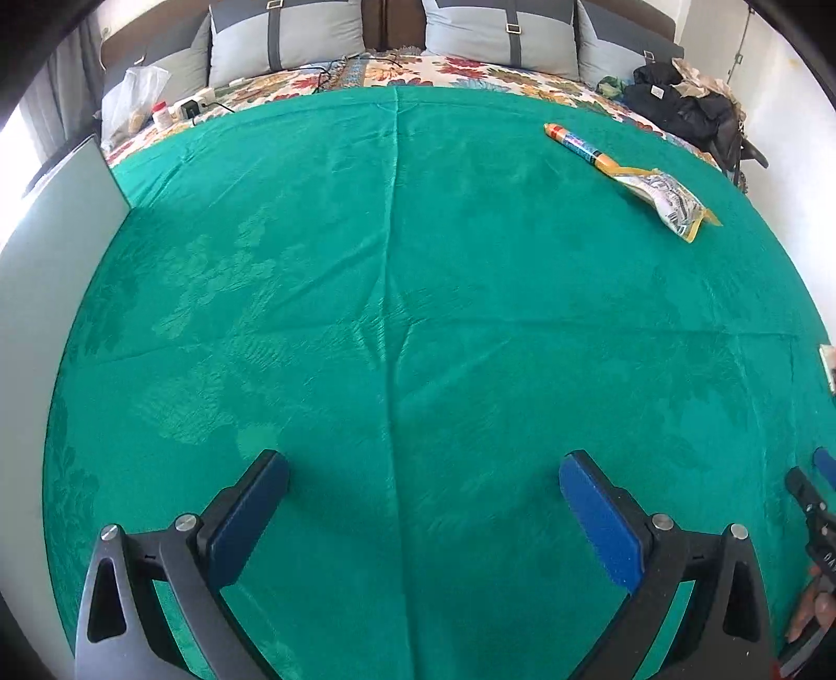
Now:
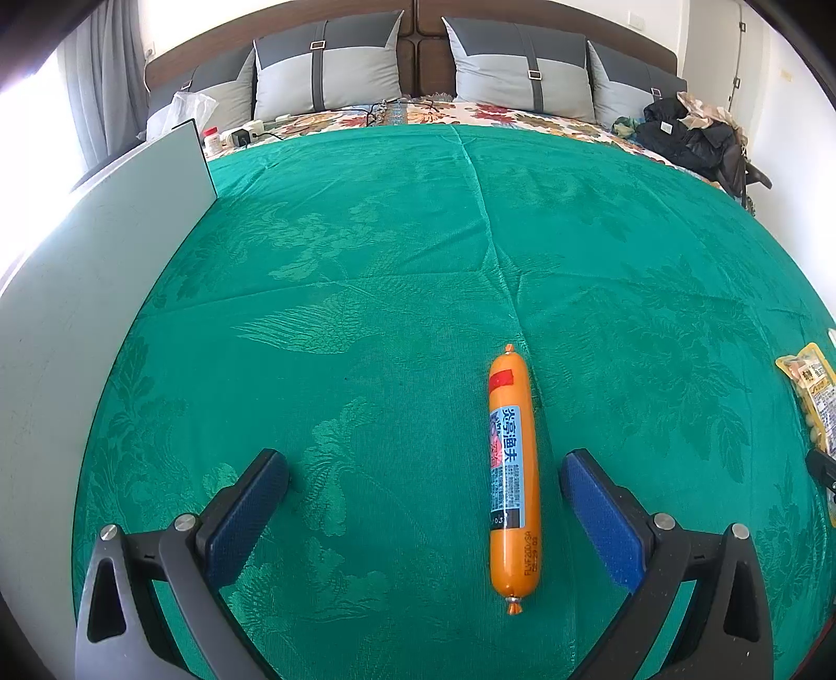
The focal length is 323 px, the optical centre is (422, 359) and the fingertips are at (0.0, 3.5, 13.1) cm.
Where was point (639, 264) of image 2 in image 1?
[593, 289]
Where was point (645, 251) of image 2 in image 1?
[606, 264]
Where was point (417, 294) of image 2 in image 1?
[278, 363]
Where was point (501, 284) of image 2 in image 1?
[378, 344]
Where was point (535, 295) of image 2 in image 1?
[422, 359]
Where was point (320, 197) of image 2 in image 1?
[217, 207]
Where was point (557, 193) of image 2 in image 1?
[501, 178]
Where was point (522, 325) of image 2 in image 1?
[392, 411]
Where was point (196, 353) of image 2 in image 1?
[98, 426]
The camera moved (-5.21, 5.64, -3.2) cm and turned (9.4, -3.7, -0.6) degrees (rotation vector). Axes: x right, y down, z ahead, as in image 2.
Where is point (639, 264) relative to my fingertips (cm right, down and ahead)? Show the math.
Match in image 1: (593, 289)
Lens distortion: too large to triangulate
Depth by eye ≈ 18.8 cm
Right of the camera ≈ 15.7 cm
Down from the camera ≈ -6.9 cm
From the fingertips = (right, down, depth) - fingertips = (15.7, -6.9, 18.8) - (0.0, 3.5, 13.1) = (15.7, -10.4, 5.7) cm
Between the fingers? no
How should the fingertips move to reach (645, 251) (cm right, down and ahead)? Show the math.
Match in image 1: (606, 264)
Lens distortion: too large to triangulate
Depth by eye ≈ 20.0 cm
Right of the camera ≈ 17.6 cm
Down from the camera ≈ -8.6 cm
From the fingertips = (right, down, depth) - fingertips = (17.6, -8.6, 20.0) - (0.0, 3.5, 13.1) = (17.6, -12.1, 6.9) cm
Between the fingers? no
